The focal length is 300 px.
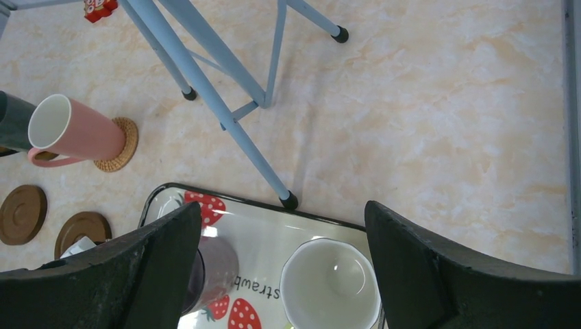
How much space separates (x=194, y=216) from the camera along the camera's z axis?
0.133 meters

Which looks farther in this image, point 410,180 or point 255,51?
point 255,51

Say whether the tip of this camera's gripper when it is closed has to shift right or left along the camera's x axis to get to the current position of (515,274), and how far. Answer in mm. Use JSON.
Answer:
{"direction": "right", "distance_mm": 50}

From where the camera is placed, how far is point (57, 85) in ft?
1.983

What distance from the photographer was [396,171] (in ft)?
1.173

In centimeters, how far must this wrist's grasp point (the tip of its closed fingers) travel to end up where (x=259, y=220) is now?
25.1

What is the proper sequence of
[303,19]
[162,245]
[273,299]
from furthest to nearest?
[303,19] > [273,299] > [162,245]

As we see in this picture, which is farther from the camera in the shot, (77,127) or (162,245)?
(77,127)

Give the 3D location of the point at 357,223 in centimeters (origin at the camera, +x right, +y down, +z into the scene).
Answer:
(8.0, 6.9, 35.7)

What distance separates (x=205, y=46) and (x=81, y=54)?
49.3cm

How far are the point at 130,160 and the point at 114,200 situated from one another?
70mm

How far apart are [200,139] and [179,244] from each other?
36.5 cm

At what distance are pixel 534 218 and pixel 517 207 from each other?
0.018 metres

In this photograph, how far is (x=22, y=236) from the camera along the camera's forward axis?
0.516m

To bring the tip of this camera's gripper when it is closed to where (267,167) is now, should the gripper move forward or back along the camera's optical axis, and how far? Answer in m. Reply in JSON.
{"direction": "forward", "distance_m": 0.170}

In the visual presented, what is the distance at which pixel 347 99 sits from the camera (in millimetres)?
400

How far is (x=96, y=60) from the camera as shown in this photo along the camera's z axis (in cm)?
58.6

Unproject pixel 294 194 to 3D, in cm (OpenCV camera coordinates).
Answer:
(0.5, 3.6, 39.0)

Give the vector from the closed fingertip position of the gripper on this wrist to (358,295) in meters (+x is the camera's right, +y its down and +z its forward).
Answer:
(0.077, 0.119, 0.170)

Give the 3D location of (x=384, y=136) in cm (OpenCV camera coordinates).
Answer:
(11.7, -3.8, 37.2)

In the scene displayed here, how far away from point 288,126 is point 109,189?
32.5cm

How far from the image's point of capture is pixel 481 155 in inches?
13.08

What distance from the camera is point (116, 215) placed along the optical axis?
475 millimetres

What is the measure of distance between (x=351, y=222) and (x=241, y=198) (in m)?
0.147

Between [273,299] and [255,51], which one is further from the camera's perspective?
[255,51]

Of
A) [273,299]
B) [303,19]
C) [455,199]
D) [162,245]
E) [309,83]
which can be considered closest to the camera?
[162,245]

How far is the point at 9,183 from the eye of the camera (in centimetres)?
57.7
